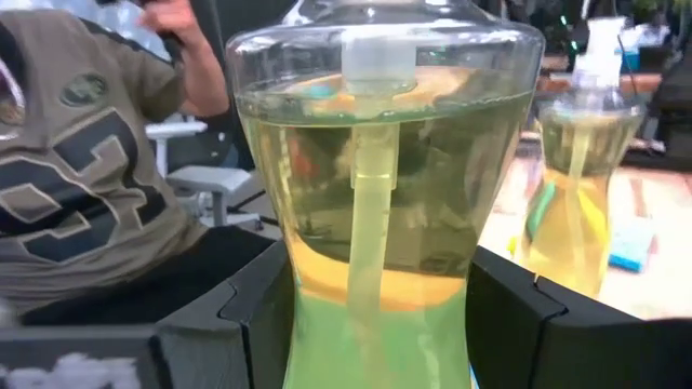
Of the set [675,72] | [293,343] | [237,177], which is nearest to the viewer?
[293,343]

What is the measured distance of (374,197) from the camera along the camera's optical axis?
0.07 meters

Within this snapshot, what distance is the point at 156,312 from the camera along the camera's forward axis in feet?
1.85

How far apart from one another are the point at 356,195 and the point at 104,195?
2.238ft

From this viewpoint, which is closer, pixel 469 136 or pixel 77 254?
pixel 469 136

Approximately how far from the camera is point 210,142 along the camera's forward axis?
1.80 m

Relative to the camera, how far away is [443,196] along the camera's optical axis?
0.07 meters

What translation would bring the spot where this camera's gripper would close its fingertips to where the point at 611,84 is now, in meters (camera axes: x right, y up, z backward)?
(0.172, 0.092, -0.130)

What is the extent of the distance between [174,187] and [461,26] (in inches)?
38.65

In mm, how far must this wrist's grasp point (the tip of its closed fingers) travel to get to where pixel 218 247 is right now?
681

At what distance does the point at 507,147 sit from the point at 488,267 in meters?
0.03

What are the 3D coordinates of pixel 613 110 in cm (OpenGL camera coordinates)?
(18.4, 5.6, -23.9)

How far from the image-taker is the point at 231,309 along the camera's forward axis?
0.205 feet

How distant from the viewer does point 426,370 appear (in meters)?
0.08

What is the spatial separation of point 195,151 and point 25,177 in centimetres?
117.6

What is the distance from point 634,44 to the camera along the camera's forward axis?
160.5cm

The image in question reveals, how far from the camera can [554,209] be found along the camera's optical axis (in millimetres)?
275

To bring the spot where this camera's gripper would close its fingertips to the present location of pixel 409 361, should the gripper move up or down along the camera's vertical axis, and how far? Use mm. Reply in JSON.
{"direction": "down", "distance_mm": 19}

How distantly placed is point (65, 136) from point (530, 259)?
2.227ft

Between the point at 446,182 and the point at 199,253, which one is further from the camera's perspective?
the point at 199,253

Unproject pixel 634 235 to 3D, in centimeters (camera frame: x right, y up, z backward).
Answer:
(34.8, -5.1, -41.9)

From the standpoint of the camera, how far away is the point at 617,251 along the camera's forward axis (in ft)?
1.27

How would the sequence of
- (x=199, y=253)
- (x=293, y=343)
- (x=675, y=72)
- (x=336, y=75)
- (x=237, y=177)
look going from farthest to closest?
1. (x=237, y=177)
2. (x=199, y=253)
3. (x=675, y=72)
4. (x=293, y=343)
5. (x=336, y=75)

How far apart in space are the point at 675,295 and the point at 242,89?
0.45m

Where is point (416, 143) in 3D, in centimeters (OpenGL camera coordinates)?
(1.3, 0.9, -6.3)

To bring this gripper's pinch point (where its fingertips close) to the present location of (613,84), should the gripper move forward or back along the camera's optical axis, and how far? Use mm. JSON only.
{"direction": "forward", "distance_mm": 130}

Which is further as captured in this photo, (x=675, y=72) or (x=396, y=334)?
(x=675, y=72)
